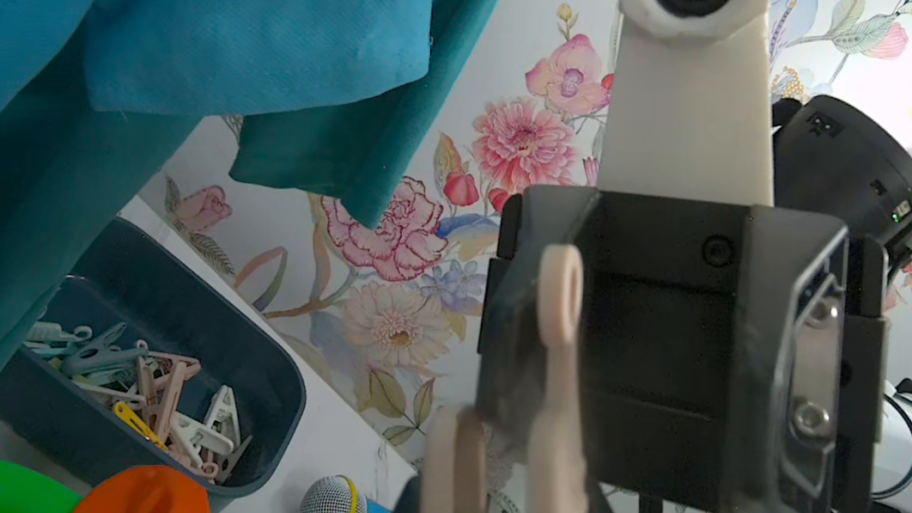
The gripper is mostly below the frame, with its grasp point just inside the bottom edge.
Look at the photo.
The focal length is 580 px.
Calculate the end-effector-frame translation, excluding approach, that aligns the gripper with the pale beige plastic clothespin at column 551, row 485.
Right by 0.2 in and up by 1.0 in.
